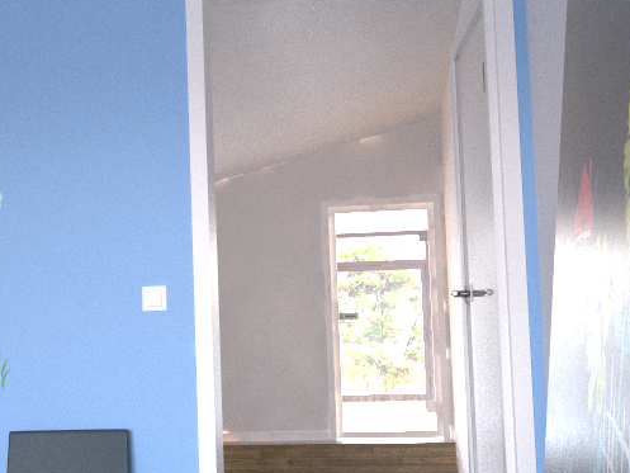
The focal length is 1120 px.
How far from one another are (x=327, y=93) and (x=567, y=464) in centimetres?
617

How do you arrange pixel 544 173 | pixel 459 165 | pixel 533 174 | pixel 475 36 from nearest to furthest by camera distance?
pixel 544 173, pixel 533 174, pixel 475 36, pixel 459 165

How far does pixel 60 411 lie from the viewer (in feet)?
11.8

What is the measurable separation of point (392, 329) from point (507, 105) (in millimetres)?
6622

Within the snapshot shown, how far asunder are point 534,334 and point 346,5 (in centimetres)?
297

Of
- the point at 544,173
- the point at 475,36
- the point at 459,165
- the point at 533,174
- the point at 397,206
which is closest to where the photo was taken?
the point at 544,173

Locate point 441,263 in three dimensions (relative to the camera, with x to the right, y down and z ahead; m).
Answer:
(1.10, 0.24, 10.02)

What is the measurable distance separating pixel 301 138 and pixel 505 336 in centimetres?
591

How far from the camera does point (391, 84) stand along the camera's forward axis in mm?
8245

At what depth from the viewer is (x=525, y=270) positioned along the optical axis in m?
3.52

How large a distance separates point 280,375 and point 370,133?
229 centimetres

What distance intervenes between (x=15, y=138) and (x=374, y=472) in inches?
247

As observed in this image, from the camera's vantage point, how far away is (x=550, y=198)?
3.19 m

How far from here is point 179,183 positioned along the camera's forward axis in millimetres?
3629

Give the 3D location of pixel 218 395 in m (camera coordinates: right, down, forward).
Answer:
(-0.31, 0.52, 3.64)

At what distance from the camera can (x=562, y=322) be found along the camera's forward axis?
2.09 m

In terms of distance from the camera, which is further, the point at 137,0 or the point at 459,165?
the point at 459,165

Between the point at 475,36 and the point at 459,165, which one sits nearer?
the point at 475,36

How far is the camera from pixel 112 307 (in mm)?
3613

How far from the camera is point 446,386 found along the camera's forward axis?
9929 millimetres

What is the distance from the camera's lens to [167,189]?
363 centimetres

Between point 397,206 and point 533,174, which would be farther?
point 397,206

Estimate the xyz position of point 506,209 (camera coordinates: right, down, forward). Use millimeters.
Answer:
(583, -81, 3535)
